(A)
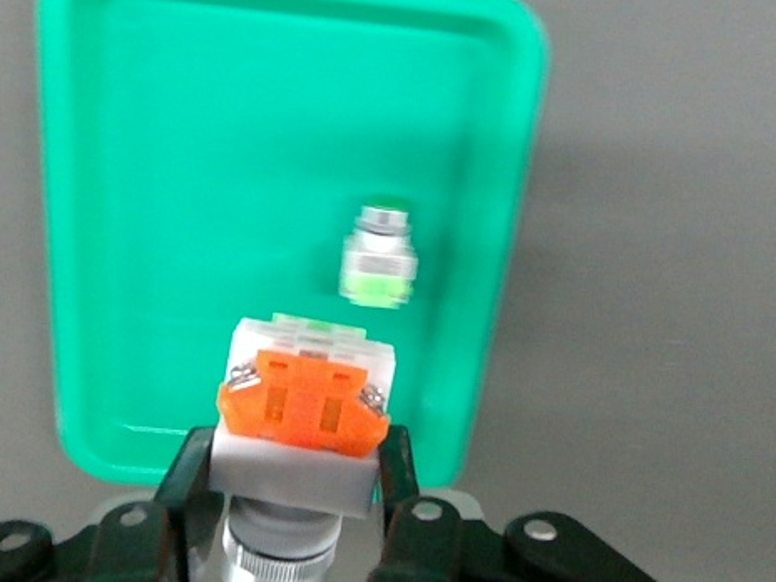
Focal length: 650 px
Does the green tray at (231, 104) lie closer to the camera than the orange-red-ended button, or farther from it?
farther
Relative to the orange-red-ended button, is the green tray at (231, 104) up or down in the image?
up
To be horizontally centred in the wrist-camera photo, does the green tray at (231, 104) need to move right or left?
right
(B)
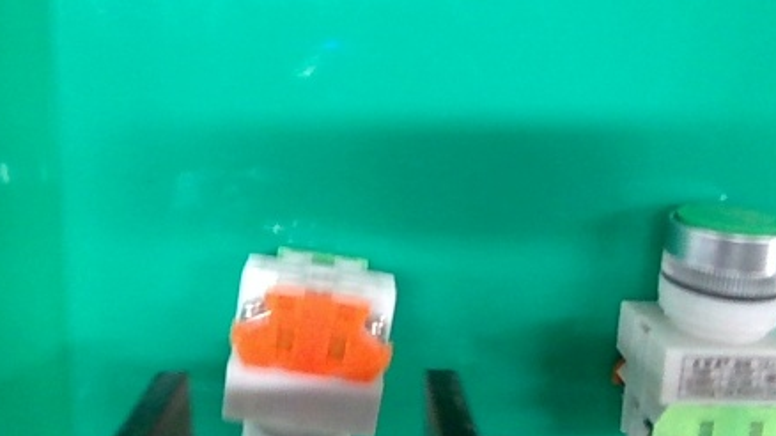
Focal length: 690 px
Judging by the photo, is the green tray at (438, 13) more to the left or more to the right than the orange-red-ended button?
right
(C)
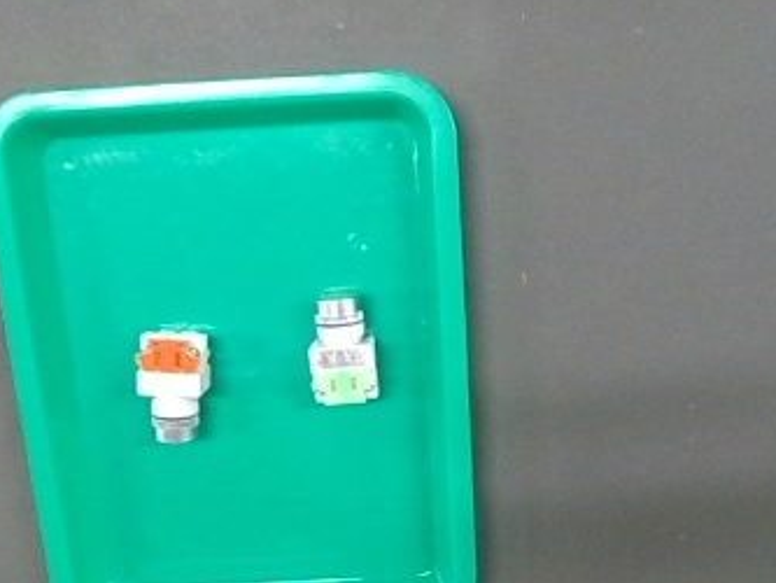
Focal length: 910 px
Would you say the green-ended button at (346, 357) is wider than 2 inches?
no
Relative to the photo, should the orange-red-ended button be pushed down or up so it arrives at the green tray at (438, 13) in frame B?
up
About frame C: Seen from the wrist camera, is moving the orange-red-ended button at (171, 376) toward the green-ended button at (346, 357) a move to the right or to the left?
right
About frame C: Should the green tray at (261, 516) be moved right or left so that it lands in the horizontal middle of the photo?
right
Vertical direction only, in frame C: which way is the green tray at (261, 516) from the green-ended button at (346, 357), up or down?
down
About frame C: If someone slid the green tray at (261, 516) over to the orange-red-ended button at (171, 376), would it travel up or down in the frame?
up
